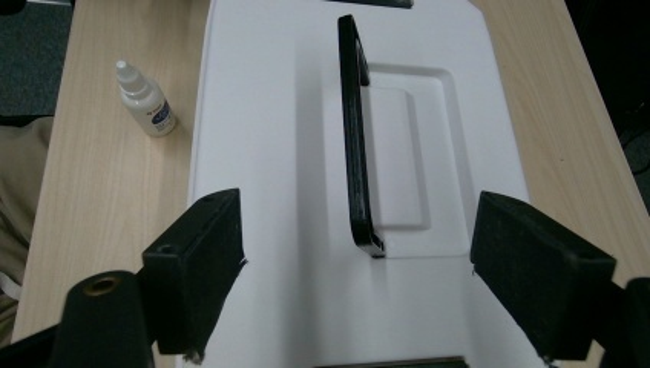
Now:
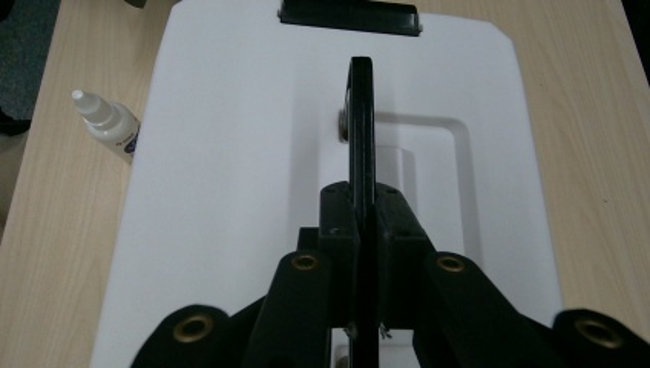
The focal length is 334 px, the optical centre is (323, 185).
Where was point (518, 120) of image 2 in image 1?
[489, 69]
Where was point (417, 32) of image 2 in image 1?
[410, 6]
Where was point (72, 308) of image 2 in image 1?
[108, 264]
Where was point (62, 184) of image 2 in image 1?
[90, 156]
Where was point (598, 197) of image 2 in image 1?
[556, 157]
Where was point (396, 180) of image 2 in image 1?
[401, 112]
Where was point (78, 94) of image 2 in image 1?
[121, 64]
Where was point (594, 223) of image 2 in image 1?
[553, 178]
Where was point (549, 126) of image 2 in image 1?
[513, 100]
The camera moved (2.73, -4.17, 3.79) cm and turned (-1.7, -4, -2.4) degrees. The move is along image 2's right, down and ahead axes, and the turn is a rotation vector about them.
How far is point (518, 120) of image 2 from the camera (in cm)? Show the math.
In image 1: (489, 69)
Lens distortion: small
With the camera's turn undone = (489, 69) rotated by (1.7, 4, 2.4) degrees = (526, 61)
Shift in y = 61 - 120 = -59 px
Pixels from centre = 61 - 185 = -124 px
Depth = (focal length · move down - pixels from centre · move ahead) / shift = (334 · (-4.17) - (-124) · 3.79) / (-59) = (-1392.78 - (-469.96)) / (-59) = -922.82 / (-59) = 15.6 cm
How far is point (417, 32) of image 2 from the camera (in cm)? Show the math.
In image 1: (410, 6)
Lens distortion: small
With the camera's turn undone = (410, 6) rotated by (1.7, 4, 2.4) degrees = (445, -7)
Shift in y = -7 - 32 = -39 px
Pixels from centre = -7 - 185 = -192 px
Depth = (focal length · move down - pixels from centre · move ahead) / shift = (334 · (-4.17) - (-192) · 3.79) / (-39) = (-1392.78 - (-727.68)) / (-39) = -665.1 / (-39) = 17.1 cm
